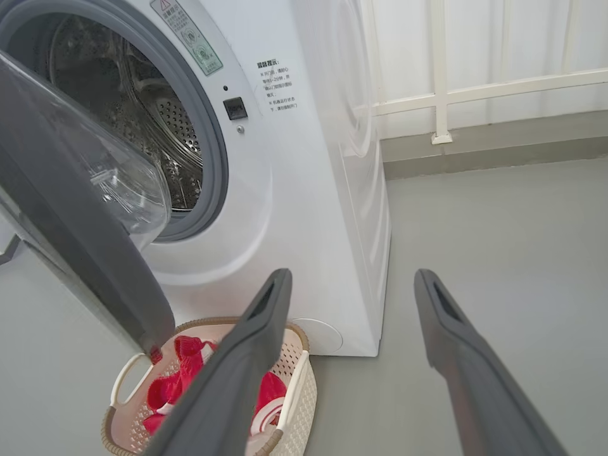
<question>From the camera's point of view, is point (443, 41) more than 2 meters away? Reply YES or NO.</question>
<answer>NO.</answer>
<question>Estimate the distance between the camera and point (529, 188). Tell me briefly.</question>
<answer>About 0.835 meters.</answer>
<question>I need to know: is point (290, 171) over 0.6 meters from the camera? Reply YES or NO.</question>
<answer>NO.</answer>
<question>Depth to point (581, 242), please. Tell me briefly.</question>
<answer>That's 0.620 meters.</answer>
<question>Depth comparison between point (285, 432) and point (329, 373): which is farther? Tell me briefly.</question>
<answer>Point (329, 373), by depth.</answer>
